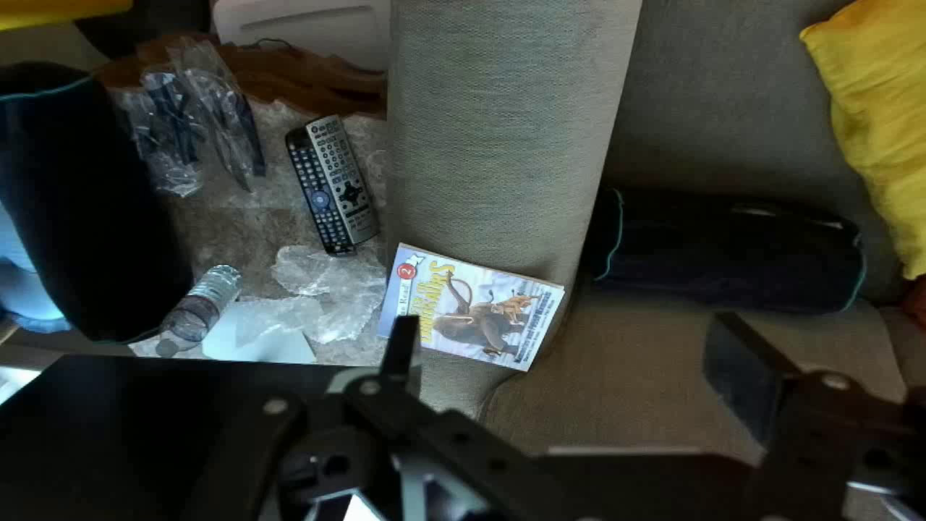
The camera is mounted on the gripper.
Input: In a pixel editor, which arrow, right or left, would you hold to drag a marker placed on the silver remote over to the magazine?
Options: left | right
Output: right
Input: If the arm on the image's right takes whichever of the two is further right, which does it take, the magazine or the silver remote?
Options: the magazine | the silver remote
Output: the magazine
Input: To drag a selection box from the center of the silver remote to the center of the magazine in top-origin pixel coordinates, would the y displacement be positive or negative?
Options: negative | positive
Output: positive
